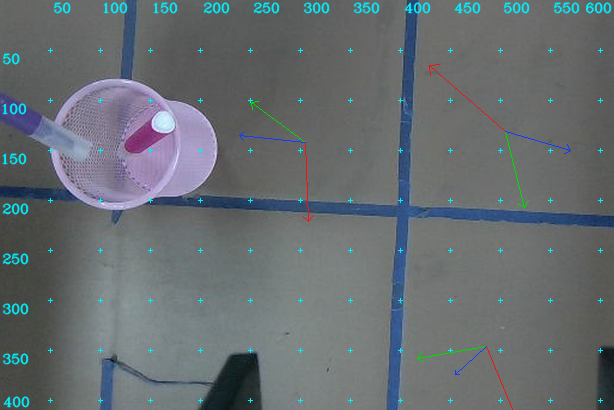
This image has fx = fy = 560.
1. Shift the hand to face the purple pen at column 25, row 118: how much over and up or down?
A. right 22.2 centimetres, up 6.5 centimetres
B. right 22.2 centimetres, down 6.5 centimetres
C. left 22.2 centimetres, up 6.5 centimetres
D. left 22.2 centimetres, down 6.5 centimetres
C
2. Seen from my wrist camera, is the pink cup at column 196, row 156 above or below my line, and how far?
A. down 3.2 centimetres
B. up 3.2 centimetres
B
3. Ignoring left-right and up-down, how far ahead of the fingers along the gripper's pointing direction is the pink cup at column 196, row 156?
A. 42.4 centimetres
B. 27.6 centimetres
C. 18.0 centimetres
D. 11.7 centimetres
B
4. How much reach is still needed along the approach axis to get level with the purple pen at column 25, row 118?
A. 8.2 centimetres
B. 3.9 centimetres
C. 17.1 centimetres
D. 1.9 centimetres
C
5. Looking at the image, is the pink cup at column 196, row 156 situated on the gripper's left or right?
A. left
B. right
A
